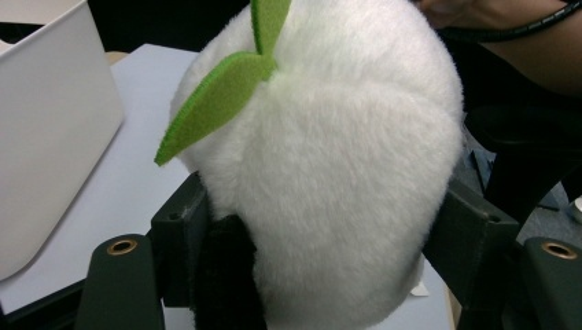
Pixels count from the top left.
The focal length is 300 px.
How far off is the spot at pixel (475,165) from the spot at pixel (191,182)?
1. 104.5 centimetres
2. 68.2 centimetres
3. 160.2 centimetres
3

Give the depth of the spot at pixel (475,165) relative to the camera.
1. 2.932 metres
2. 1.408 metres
2

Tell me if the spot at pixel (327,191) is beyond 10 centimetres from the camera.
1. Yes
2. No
2

